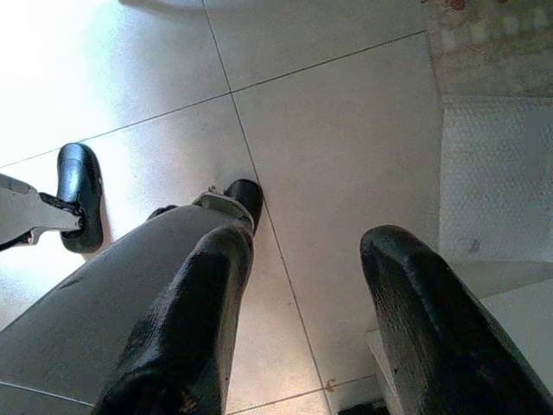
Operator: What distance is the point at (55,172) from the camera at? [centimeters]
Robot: 62.5 centimeters
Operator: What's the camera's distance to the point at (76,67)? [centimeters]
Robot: 60.0 centimeters
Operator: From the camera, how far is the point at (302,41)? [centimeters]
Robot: 59.2 centimeters
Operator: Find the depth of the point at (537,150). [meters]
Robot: 0.611 meters
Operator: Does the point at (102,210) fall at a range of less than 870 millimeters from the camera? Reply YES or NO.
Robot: YES
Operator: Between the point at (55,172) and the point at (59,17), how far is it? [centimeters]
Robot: 26.6 centimeters
